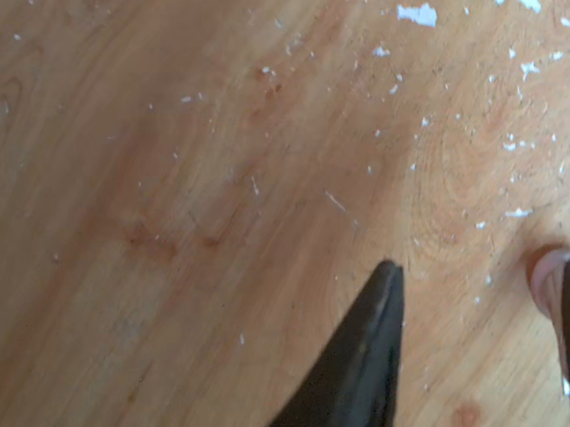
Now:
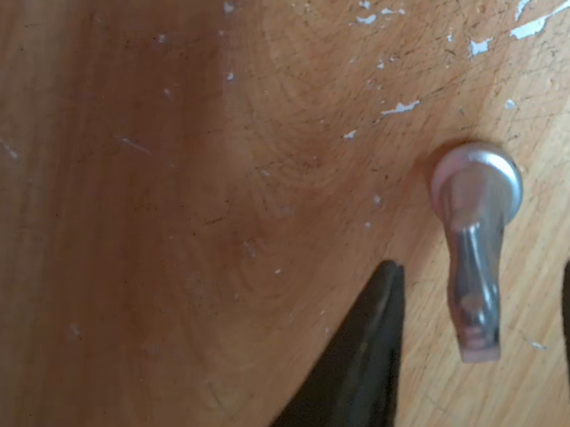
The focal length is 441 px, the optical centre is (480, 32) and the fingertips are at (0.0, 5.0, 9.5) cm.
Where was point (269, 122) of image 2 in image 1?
[429, 204]
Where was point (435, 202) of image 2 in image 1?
[535, 292]
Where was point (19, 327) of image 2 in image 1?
[205, 327]
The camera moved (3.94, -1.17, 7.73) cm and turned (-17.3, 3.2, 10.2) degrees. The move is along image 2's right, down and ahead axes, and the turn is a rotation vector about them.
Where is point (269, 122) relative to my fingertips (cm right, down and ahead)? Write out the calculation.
Match in image 1: (429, 204)
Lens distortion: small
Corrected for the turn = (429, 204) rotated by (17.3, -3.2, -10.2) degrees = (426, 72)
Disparity in x = 426 - 269 = 157 px
Pixels from centre = 426 - 480 = -54 px
Depth = (focal length * move right - pixels from centre * move ahead) / disparity = (441 * 3.94 - (-54) * 7.73) / 157 = (1737.54 - (-417.42)) / 157 = 2154.96 / 157 = 13.7 cm
Right of the camera: about -6.6 cm
Down from the camera: about 2.6 cm
From the fingertips = (right, down, depth) - fingertips = (-6.6, 2.6, 13.7) - (0.0, 5.0, 9.5) = (-6.6, -2.4, 4.2) cm
Between the fingers? no
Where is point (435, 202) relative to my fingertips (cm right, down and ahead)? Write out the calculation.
Match in image 1: (535, 292)
Lens distortion: small
Corrected for the turn = (535, 292) rotated by (17.3, -3.2, -10.2) degrees = (534, 125)
Disparity in x = 534 - 435 = 99 px
Pixels from centre = 534 - 480 = 54 px
Depth = (focal length * move right - pixels from centre * move ahead) / disparity = (441 * 3.94 - 54 * 7.73) / 99 = (1737.54 - 417.42) / 99 = 1320.12 / 99 = 13.3 cm
Right of the camera: about -1.4 cm
Down from the camera: about 4.8 cm
From the fingertips = (right, down, depth) - fingertips = (-1.4, 4.8, 13.3) - (0.0, 5.0, 9.5) = (-1.4, -0.2, 3.8) cm
Between the fingers? no
